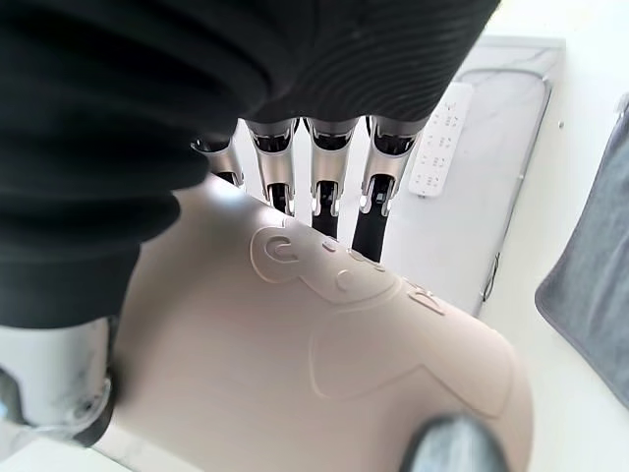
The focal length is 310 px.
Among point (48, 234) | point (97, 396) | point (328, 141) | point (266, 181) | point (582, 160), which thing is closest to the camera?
point (48, 234)

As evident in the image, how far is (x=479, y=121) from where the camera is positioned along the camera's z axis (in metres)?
0.61

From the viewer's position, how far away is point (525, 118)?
58.3 centimetres

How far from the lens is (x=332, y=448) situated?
0.229 ft

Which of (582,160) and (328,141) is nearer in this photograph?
(328,141)

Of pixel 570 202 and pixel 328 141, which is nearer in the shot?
pixel 328 141

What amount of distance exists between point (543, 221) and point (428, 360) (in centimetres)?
55.2

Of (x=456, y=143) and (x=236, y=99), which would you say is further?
(x=456, y=143)

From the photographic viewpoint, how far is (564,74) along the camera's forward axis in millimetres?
549

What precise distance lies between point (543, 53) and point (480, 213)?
30.1 centimetres

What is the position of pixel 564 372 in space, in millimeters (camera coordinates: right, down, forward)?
(292, 133, 338)

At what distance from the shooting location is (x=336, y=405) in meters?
0.07

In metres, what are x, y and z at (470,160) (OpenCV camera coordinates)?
(0.346, -0.183, 0.628)

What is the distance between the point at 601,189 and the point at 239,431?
46.8 cm

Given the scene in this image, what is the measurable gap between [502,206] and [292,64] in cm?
70.5

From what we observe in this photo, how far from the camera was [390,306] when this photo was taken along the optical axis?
0.286 ft

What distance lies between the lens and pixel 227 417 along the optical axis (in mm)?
72

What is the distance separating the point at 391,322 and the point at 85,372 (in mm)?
71

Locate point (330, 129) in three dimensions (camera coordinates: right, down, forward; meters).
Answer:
(0.011, -0.043, 0.109)

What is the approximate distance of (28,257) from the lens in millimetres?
45

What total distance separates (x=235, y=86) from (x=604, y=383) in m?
0.38

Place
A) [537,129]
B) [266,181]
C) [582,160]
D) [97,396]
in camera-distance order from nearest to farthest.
1. [97,396]
2. [266,181]
3. [582,160]
4. [537,129]

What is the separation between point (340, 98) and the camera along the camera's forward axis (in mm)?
76
